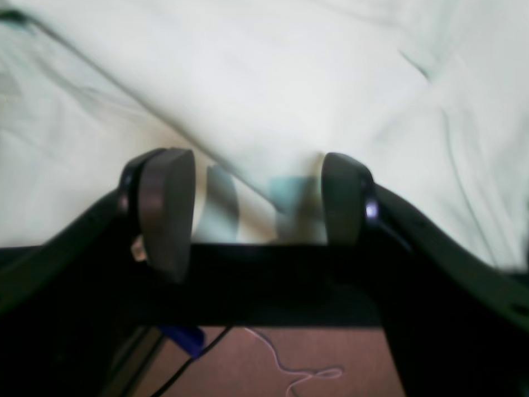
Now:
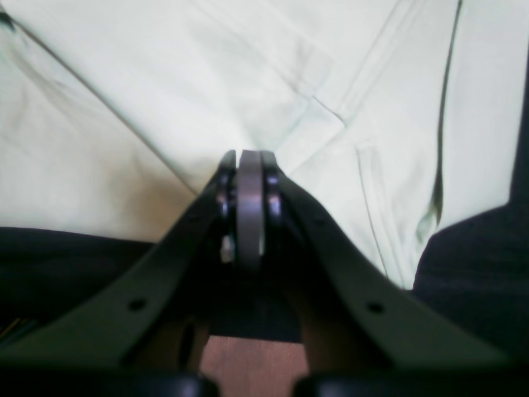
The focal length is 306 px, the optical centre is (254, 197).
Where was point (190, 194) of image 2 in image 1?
[249, 190]
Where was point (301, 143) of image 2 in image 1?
[374, 114]
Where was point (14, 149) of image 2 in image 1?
[57, 166]
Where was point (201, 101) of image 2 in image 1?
[249, 82]
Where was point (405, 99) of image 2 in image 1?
[505, 38]
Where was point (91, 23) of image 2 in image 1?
[113, 11]
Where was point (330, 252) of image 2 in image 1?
on the gripper
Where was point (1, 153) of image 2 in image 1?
[46, 171]
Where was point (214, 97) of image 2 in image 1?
[264, 74]
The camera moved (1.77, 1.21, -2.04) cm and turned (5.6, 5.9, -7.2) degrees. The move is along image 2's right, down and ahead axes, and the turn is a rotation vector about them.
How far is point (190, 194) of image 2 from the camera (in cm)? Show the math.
Match in image 1: (249, 190)
Lens distortion: small
Corrected for the turn = (249, 190) rotated by (-5.6, -5.9, 7.2) degrees = (216, 217)
Shift in x = 216 − 190 = 26 px
Pixels from centre = 216 − 254 = -38 px
Depth = (focal length × move right − pixels from centre × move ahead) ÷ shift = (306 × 1.77 − (-38) × (-2.04)) ÷ 26 = (541.62 − 77.52) ÷ 26 = 464.1 ÷ 26 = 17.9 cm
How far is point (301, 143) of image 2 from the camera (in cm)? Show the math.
Match in image 1: (374, 114)
Lens distortion: small
Corrected for the turn = (374, 114) rotated by (-5.6, -5.9, 7.2) degrees = (344, 160)
Shift in x = 344 − 301 = 43 px
Pixels from centre = 344 − 254 = 90 px
Depth = (focal length × move right − pixels from centre × move ahead) ÷ shift = (306 × 1.77 − 90 × (-2.04)) ÷ 43 = (541.62 − (-183.6)) ÷ 43 = 725.22 ÷ 43 = 16.9 cm
